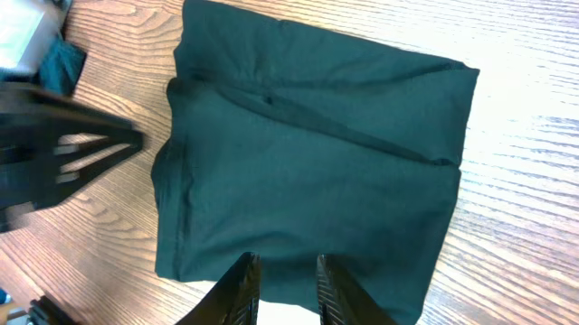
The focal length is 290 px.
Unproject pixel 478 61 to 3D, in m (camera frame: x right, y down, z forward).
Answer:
(0.158, -0.082, 0.240)

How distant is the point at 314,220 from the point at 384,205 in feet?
0.224

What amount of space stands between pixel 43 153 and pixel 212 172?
0.167 metres

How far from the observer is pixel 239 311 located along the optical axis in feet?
0.231

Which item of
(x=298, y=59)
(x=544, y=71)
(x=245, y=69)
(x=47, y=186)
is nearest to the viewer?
(x=47, y=186)

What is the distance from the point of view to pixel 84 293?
45.4 cm

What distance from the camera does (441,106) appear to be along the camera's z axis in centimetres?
24.6

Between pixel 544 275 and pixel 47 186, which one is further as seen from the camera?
pixel 544 275

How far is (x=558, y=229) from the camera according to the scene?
223mm

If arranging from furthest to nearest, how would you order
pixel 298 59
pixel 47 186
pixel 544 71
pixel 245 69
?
pixel 245 69 > pixel 298 59 > pixel 544 71 > pixel 47 186

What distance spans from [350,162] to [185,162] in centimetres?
19.3

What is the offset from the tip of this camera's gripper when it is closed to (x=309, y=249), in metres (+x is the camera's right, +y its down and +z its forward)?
(0.023, 0.053, 0.197)

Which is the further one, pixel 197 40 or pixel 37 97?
pixel 197 40

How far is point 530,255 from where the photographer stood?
0.230 m

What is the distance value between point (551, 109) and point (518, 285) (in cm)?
14.1

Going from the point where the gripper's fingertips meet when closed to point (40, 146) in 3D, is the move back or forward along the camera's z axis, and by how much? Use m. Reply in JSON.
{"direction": "forward", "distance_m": 0.076}

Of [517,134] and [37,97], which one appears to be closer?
[37,97]

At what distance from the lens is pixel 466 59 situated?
243 mm

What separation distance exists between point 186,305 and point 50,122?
289 millimetres

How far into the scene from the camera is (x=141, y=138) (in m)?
0.238

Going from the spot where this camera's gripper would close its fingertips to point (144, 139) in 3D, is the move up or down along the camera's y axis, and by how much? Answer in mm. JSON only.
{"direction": "up", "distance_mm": 53}

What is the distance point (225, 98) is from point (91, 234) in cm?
31.3

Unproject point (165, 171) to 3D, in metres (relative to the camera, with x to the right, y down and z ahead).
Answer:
(-0.149, 0.013, 0.358)

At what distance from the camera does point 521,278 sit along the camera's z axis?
23.3 cm

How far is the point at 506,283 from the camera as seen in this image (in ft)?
0.778

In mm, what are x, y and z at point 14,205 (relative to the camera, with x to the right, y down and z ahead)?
(-156, 25, 167)

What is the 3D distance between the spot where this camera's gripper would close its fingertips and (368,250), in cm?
19.1
